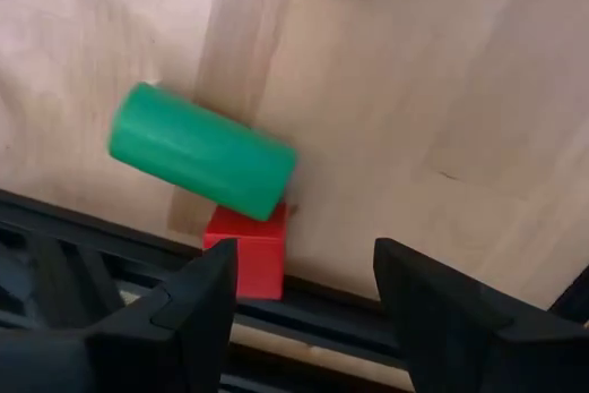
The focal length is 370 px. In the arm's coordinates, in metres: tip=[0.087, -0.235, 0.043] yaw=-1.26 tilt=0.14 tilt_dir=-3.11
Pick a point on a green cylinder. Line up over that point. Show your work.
Green cylinder: pixel (200, 165)
Going straight down, the gripper lands at: (298, 184)
Gap right in the image ≈ -0.033 m
Gap up in the image ≈ 0.020 m
Image right, in the arm's axes = (cos(yaw), sin(yaw)) = (cos(-1.26), sin(-1.26)) = (0.306, -0.952)
Image up, in the arm's axes = (-sin(yaw), cos(yaw)) = (0.952, 0.306)
Move = gap right × image right + gap up × image up = -0.033 × (0.306, -0.952) + 0.020 × (0.952, 0.306) = (0.009, 0.038) m
Target = tip + move = (0.087, -0.235) + (0.009, 0.038) = (0.096, -0.197) m
Length of the move = √(0.009² + 0.038²) = 0.039 m
Lined up before the move (within 0.02 m)? 0.039 ≥ 0.02, so no
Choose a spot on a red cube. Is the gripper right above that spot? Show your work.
Red cube: pixel (247, 254)
Going straight down, the gripper lands at: (298, 184)
Gap right in the image ≈ -0.019 m
Gap up in the image ≈ -0.015 m
Image right, in the arm's axes = (cos(yaw), sin(yaw)) = (cos(-1.26), sin(-1.26)) = (0.306, -0.952)
Image up, in the arm's axes = (-sin(yaw), cos(yaw)) = (0.952, 0.306)
Move = gap right × image right + gap up × image up = -0.019 × (0.306, -0.952) + (-0.015) × (0.952, 0.306) = (-0.020, 0.013) m
Target = tip + move = (0.087, -0.235) + (-0.020, 0.013) = (0.067, -0.222) m
Length of the move = √((-0.020)² + 0.013²) = 0.024 m
Lined up (within 0.02 m)? 0.024 ≥ 0.02, so no
